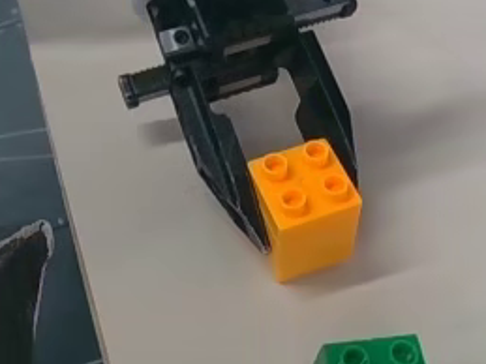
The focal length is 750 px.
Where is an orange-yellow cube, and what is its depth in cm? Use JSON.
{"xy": [310, 203], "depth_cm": 25.1}
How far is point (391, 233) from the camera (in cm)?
28.6
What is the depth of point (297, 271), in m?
0.270
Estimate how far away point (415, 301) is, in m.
0.270
